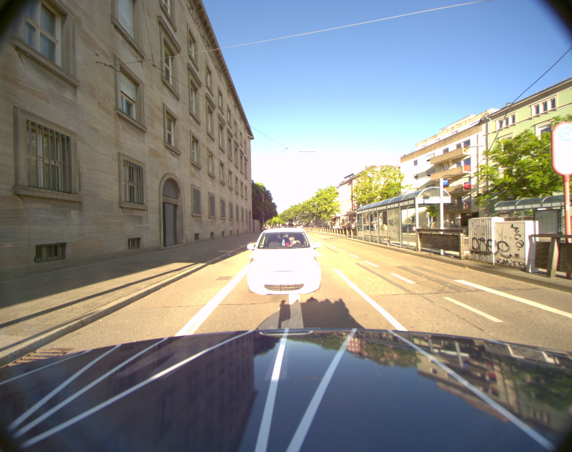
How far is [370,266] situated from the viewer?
770cm

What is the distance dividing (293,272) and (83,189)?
28.2ft

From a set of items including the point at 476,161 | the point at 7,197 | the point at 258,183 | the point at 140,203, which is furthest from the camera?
the point at 258,183

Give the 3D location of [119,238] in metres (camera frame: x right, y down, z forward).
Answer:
(-7.39, 0.45, 8.85)

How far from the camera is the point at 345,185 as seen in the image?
66.9 metres

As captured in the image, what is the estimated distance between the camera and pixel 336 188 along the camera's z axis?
246 feet

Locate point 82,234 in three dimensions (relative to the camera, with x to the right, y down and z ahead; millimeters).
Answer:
(-7405, 237, 7279)

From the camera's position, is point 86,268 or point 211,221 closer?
point 86,268

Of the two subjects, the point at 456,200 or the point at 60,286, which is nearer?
the point at 60,286

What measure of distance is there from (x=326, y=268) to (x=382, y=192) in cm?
3893

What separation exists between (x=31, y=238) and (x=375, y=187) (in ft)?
162

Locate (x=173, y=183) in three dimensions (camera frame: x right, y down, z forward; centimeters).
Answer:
(-754, -296, 1337)

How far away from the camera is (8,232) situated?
211 inches

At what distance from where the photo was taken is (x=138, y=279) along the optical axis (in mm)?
6192

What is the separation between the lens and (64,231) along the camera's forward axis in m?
6.69

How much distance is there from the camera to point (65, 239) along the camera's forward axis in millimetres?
6704

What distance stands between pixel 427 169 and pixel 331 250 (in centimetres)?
3598

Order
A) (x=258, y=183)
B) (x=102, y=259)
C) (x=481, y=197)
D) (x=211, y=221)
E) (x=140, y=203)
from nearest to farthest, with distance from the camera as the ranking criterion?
1. (x=102, y=259)
2. (x=140, y=203)
3. (x=211, y=221)
4. (x=481, y=197)
5. (x=258, y=183)

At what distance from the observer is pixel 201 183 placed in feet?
56.8

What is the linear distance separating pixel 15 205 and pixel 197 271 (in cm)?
509

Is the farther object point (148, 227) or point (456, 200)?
point (456, 200)

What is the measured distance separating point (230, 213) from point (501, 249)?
24.1 metres

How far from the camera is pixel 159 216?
1156cm
